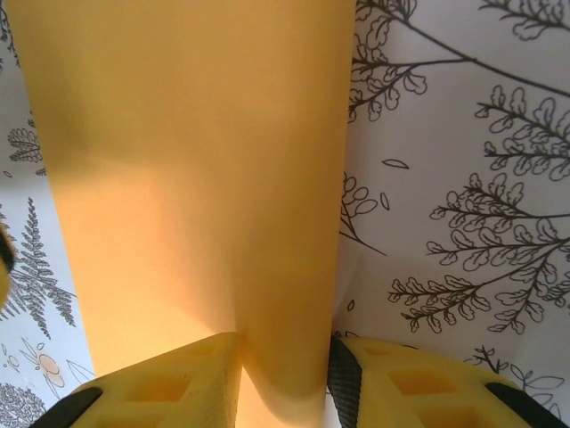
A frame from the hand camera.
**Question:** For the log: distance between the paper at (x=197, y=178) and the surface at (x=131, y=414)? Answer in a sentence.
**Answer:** The vector from the paper at (x=197, y=178) to the surface at (x=131, y=414) has a length of 4.9 cm.

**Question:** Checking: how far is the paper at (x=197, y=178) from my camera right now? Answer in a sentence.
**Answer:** Along the camera's viewing axis, the paper at (x=197, y=178) is 8.2 cm out.

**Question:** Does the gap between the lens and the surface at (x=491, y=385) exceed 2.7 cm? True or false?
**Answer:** true

